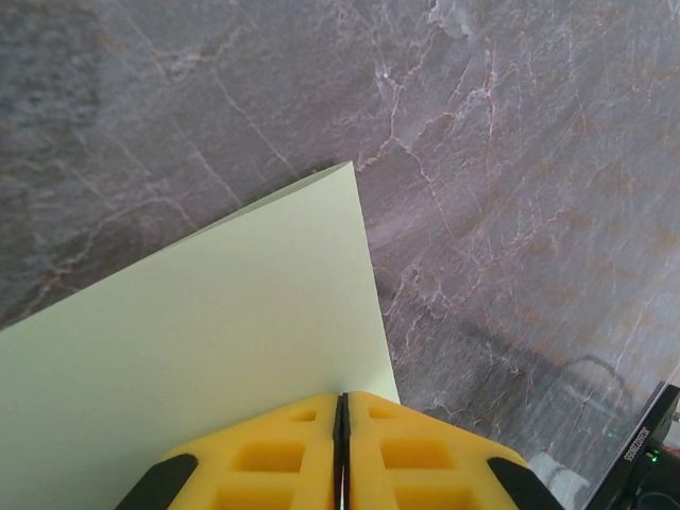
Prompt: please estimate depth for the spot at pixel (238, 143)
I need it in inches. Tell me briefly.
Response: The z-distance from the camera to the spot at pixel (238, 143) is 2.4 in.

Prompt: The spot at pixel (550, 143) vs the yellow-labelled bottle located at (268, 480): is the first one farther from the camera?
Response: There isn't a yellow-labelled bottle in this view.

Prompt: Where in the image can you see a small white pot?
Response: I can't tell, because I don't see any small white pot.

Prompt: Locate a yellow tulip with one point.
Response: I'd need a view that shows the yellow tulip, and this one doesn't.

